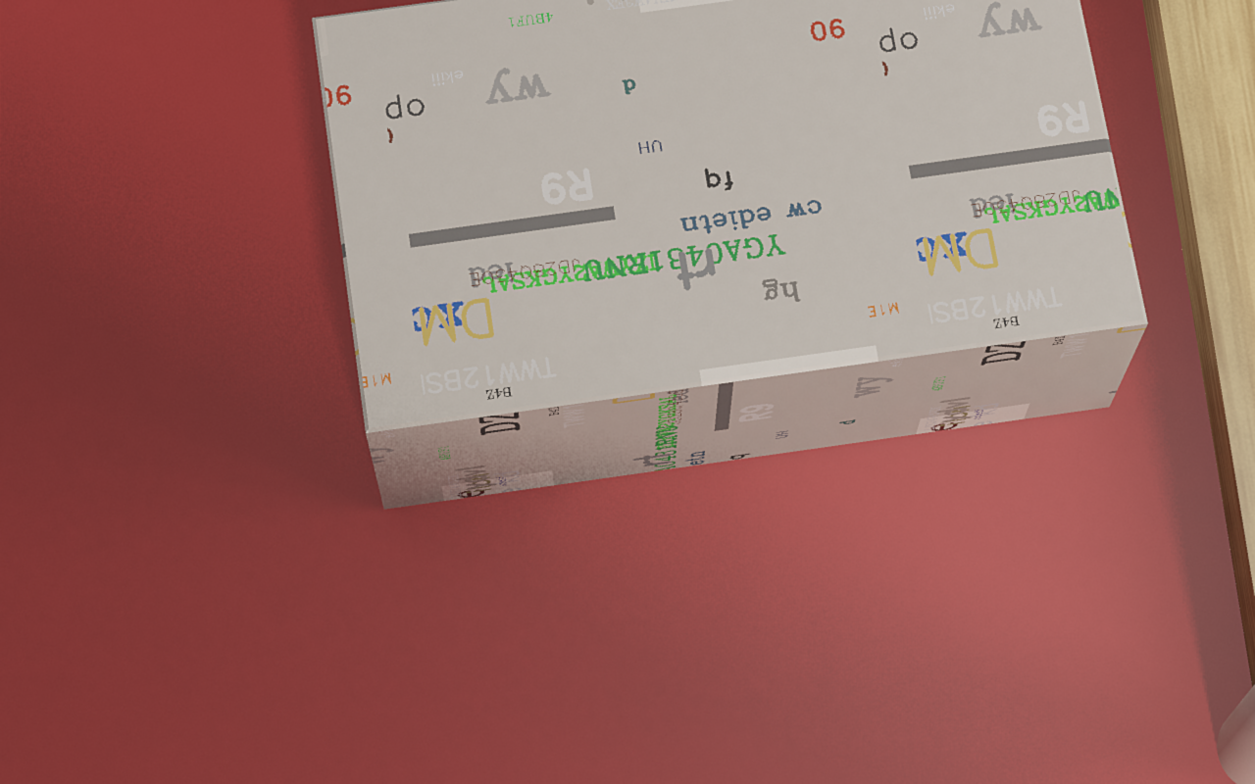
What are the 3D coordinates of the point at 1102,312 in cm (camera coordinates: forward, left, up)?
(70.3, -10.2, 1.7)

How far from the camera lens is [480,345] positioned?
0.700 meters

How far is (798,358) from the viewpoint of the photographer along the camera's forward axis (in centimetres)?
70.0

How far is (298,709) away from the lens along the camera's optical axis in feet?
2.414

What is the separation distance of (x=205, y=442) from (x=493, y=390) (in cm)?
9.1

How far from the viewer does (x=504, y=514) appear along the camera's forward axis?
29.53 inches

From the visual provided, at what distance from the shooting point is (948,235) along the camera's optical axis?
0.709 meters

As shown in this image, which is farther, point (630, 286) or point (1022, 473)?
point (1022, 473)

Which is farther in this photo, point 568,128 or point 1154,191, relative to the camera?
point 1154,191

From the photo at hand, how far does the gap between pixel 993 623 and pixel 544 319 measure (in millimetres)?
128

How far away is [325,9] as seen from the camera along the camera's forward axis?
0.790m

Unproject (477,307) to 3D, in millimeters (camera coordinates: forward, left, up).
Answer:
(703, 32, 18)

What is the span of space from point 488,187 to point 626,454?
0.231ft

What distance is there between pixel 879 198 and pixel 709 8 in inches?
2.30

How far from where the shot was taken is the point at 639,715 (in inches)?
28.96

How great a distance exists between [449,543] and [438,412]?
6.1 centimetres

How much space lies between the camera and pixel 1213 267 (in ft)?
2.465

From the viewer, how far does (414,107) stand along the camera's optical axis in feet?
2.354

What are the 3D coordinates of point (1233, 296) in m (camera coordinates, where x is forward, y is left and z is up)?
(0.749, -0.139, 0.022)

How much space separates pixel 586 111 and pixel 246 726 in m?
0.158
